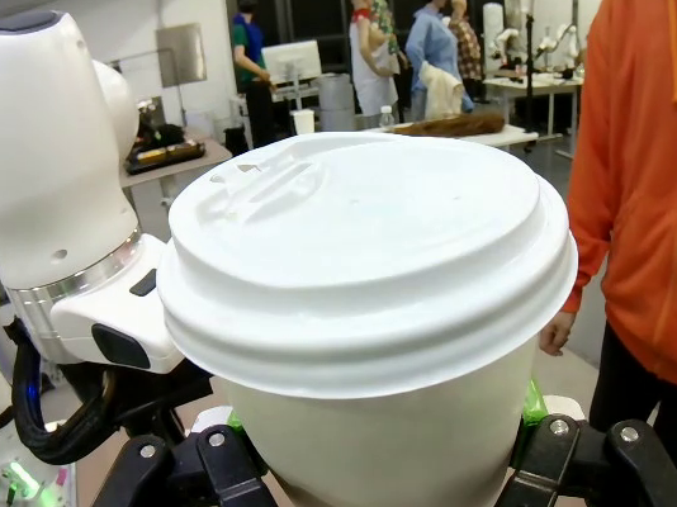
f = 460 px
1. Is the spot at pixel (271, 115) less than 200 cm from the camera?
No
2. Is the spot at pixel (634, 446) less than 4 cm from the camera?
No
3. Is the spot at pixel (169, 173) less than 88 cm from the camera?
No
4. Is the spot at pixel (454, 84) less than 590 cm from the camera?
Yes
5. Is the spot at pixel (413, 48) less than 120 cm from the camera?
No
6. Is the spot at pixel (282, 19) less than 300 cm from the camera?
No
